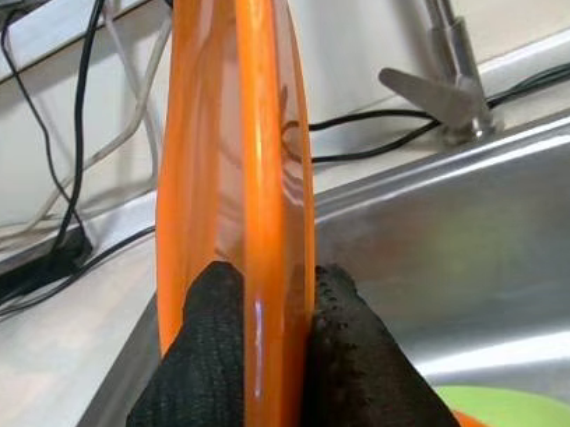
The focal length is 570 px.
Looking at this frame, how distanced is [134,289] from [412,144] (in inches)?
10.28

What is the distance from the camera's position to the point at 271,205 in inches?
2.57

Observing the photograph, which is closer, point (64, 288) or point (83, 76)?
point (83, 76)

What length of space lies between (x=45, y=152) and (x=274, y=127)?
0.552 m

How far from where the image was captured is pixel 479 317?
44.5 cm

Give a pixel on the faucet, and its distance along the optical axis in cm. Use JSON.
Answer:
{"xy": [446, 73], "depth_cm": 42.0}

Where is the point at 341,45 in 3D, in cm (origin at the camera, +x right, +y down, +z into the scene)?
(4.6, -14.1, 48.0)

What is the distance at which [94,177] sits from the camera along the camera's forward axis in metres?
0.558

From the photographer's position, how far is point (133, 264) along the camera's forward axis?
1.665ft

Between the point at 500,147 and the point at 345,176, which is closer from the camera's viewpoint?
the point at 500,147

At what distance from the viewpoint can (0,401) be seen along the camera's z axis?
38.1 centimetres

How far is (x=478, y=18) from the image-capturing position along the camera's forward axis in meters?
0.456

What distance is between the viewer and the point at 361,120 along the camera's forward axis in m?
0.498

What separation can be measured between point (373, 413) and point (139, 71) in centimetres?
49.0

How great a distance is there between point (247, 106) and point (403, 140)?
423 millimetres

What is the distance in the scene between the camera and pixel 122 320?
1.372 feet

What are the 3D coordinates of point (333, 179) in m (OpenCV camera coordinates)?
(0.040, -0.029, 0.481)

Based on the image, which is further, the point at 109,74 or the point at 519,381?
the point at 109,74
